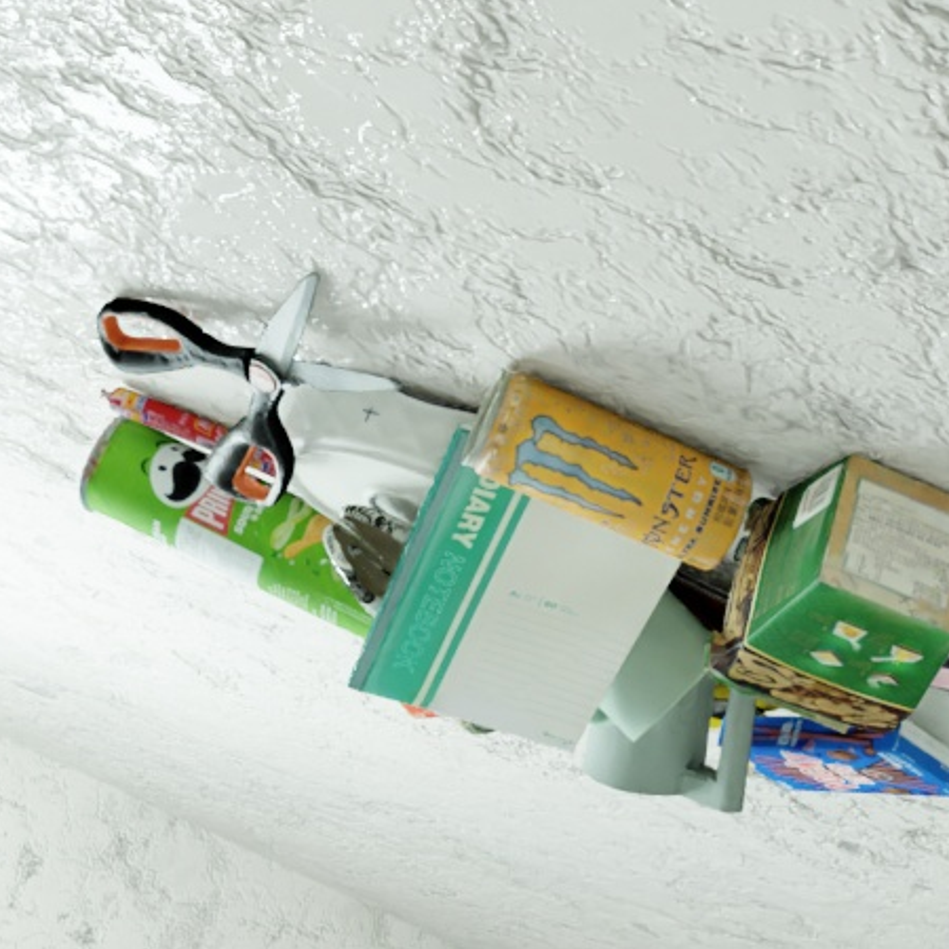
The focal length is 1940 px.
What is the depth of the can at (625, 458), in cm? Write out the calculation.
Edges: (479, 416), (741, 533)
Real size parallel to the image plane ≈ 15.0 cm
Apparent size = √((741 − 479)² + (533 − 416)²) = 287 px
Depth = focal length × real size ÷ apparent size = 1940 × 15.0 ÷ 287 = 101.4 cm
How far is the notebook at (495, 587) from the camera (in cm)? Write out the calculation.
Edges: (470, 431), (354, 689)
Real size parallel to the image plane ≈ 16.4 cm
Apparent size = √((470 − 354)² + (689 − 431)²) = 283 px
Depth = focal length × real size ÷ apparent size = 1940 × 16.4 ÷ 283 = 112.4 cm
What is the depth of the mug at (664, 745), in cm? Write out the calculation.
Edges: (578, 746), (750, 745)
Real size parallel to the image plane ≈ 11.4 cm
Apparent size = √((750 − 578)² + (746 − 745)²) = 172 px
Depth = focal length × real size ÷ apparent size = 1940 × 11.4 ÷ 172 = 128.6 cm
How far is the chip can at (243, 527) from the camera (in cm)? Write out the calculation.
Edges: (81, 479), (371, 617)
Real size parallel to the image plane ≈ 21.1 cm
Apparent size = √((371 − 81)² + (617 − 479)²) = 321 px
Depth = focal length × real size ÷ apparent size = 1940 × 21.1 ÷ 321 = 127.5 cm
